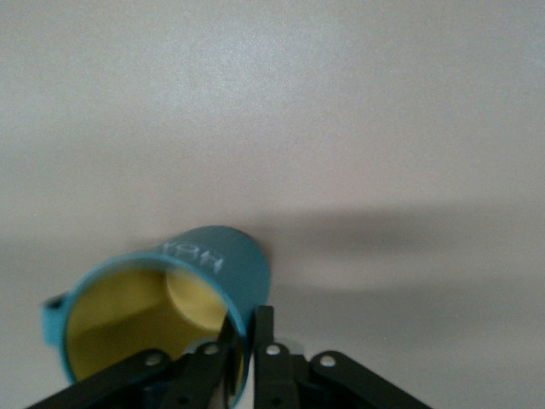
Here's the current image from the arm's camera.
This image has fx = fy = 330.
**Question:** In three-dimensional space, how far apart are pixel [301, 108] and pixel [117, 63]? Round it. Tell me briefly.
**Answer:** It's about 0.12 metres.

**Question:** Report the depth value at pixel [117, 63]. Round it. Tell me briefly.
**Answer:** It's about 0.21 metres away.

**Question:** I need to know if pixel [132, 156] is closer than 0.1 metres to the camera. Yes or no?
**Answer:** No.

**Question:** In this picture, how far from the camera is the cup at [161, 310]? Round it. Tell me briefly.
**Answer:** Maybe 0.21 metres.

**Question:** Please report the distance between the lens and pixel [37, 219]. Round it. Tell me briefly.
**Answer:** Its depth is about 0.23 metres.

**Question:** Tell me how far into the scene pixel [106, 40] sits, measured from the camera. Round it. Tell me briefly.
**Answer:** Estimated at 0.21 metres.

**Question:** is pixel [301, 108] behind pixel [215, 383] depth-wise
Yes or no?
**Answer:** Yes.

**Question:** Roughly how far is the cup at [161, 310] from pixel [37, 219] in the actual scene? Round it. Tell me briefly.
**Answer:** They're about 0.11 metres apart.

